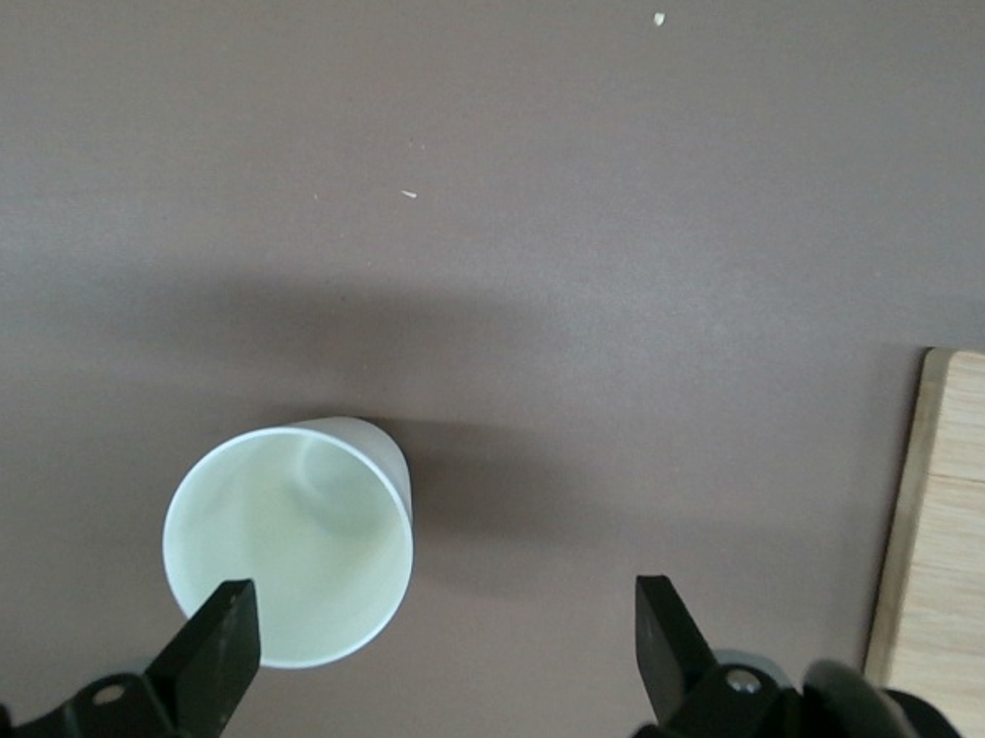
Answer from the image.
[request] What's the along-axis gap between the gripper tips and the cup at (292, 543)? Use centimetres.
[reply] 9 cm.
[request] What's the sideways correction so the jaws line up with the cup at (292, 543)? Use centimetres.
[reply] Left: 7 cm.
